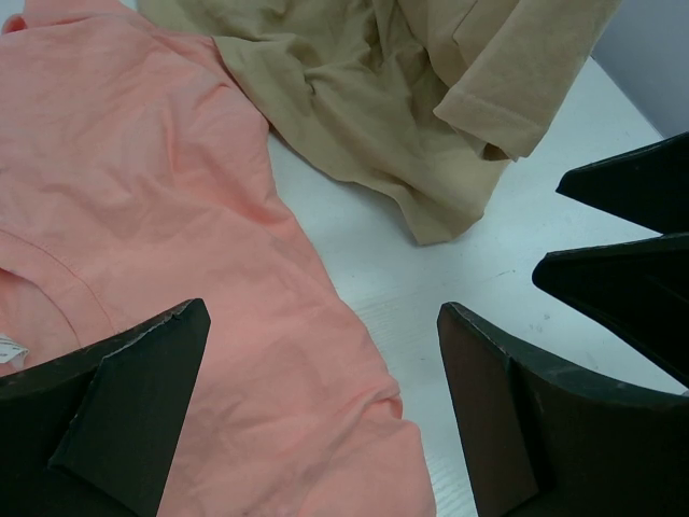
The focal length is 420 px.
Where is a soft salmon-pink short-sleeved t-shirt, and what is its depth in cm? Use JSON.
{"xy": [142, 207], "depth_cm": 29.2}
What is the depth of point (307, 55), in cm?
40.5
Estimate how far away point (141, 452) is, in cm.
10.3
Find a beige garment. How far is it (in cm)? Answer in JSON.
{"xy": [338, 72], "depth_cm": 39.5}
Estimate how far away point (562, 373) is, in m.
0.08
